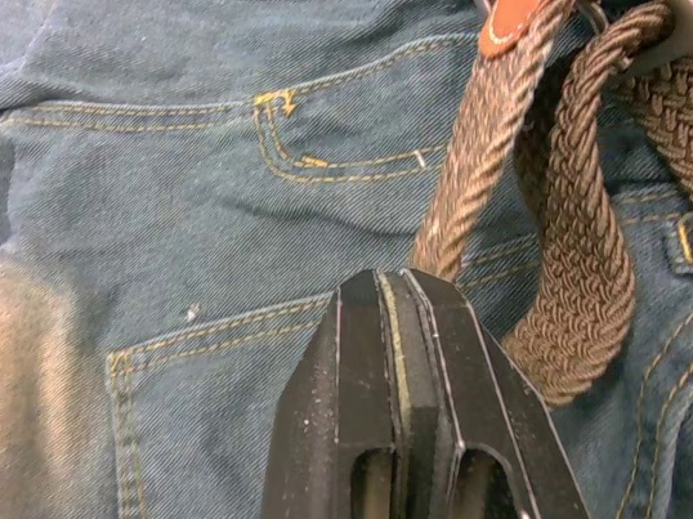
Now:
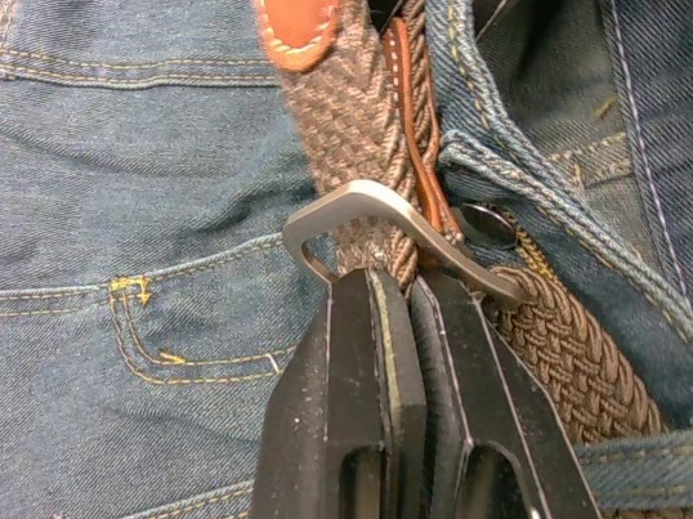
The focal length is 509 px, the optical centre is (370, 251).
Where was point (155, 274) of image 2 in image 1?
[300, 87]
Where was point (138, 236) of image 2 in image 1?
[287, 51]
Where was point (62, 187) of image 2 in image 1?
[211, 14]
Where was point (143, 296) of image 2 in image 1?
[288, 107]
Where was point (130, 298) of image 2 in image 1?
[275, 109]
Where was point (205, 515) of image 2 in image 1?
hidden
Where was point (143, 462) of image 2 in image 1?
[277, 262]
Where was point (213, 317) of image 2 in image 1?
[358, 123]
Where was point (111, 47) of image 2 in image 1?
out of view
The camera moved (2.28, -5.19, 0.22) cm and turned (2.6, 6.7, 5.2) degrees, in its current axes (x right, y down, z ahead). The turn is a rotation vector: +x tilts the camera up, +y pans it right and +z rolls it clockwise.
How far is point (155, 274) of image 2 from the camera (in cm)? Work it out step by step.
In image 1: (300, 87)
Lens distortion: small
With the camera's turn undone = (300, 87) rotated by (-2.6, -6.7, -5.2) degrees = (226, 118)
Disparity in y = 118 - 274 = -156 px
Pixels from centre = 118 - 251 = -133 px
Depth = (focal length * move down - pixels from centre * move ahead) / disparity = (509 * (-5.19) - (-133) * 0.22) / (-156) = (-2641.71 - (-29.26)) / (-156) = -2612.45 / (-156) = 16.7 cm
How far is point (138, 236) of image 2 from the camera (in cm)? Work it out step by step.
In image 1: (287, 51)
Lens distortion: small
With the camera's turn undone = (287, 51) rotated by (-2.6, -6.7, -5.2) degrees = (209, 83)
Disparity in y = 83 - 236 = -153 px
Pixels from centre = 83 - 251 = -168 px
Depth = (focal length * move down - pixels from centre * move ahead) / disparity = (509 * (-5.19) - (-168) * 0.22) / (-153) = (-2641.71 - (-36.96)) / (-153) = -2604.75 / (-153) = 17.0 cm
